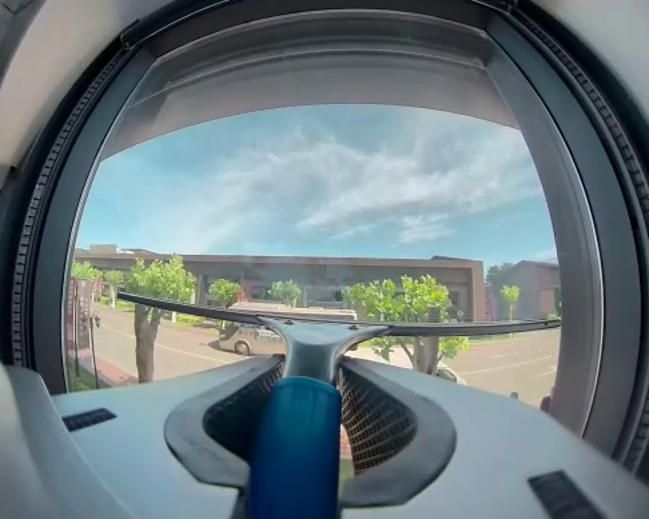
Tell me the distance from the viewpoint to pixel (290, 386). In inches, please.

3.1 in

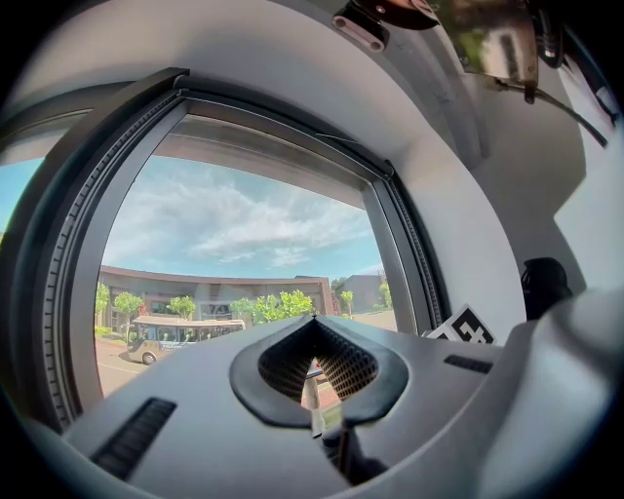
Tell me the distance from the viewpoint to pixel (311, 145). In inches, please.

17.5 in

